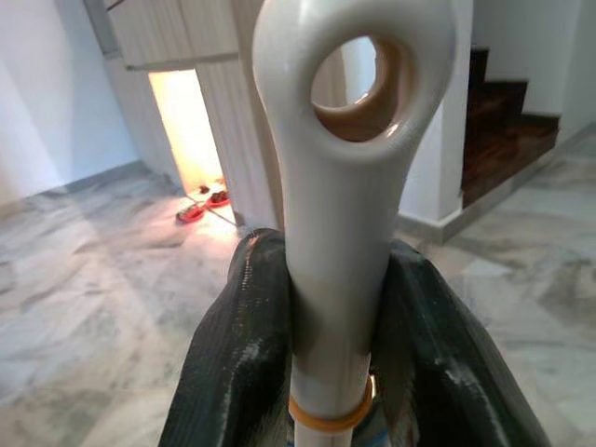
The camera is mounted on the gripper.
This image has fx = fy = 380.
**Can you estimate how far pixel (304,360) is from pixel (325,319), in inches?**
0.6 inches

**Can you estimate how far pixel (138,367) is from pixel (129,399), in inches?**
4.2 inches

**Can you estimate how far pixel (339,302) is from pixel (106,389), in inches?**
46.5 inches

**Tell me: pixel (306,293) or pixel (138,367), which is nearer the camera?**
pixel (306,293)

**pixel (106,389) or pixel (339,302) nearer to camera**
pixel (339,302)

**Depth ordering question: pixel (129,399) in front of pixel (304,360) relative to the camera? (Y/N)**
N

**What depth does the camera see pixel (325,319) at, in inches?**
2.9 inches

